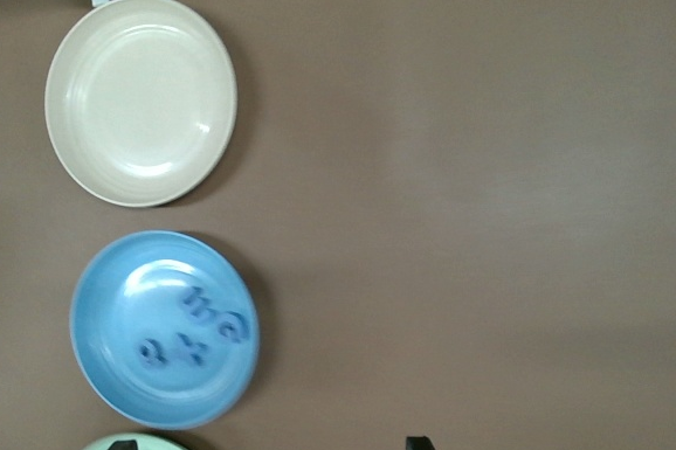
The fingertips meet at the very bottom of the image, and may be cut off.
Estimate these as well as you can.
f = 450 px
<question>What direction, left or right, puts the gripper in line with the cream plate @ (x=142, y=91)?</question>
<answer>left</answer>
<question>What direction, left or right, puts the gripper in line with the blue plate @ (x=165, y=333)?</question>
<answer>left</answer>
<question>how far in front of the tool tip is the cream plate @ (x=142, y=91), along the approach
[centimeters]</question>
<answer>31.4</answer>
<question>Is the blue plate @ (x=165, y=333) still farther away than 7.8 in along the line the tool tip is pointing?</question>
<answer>yes</answer>
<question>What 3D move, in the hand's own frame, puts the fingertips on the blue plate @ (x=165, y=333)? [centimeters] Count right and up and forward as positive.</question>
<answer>(-12.9, -3.0, 30.1)</answer>
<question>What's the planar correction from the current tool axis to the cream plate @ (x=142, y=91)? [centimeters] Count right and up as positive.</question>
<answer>(-14.8, 21.3)</answer>
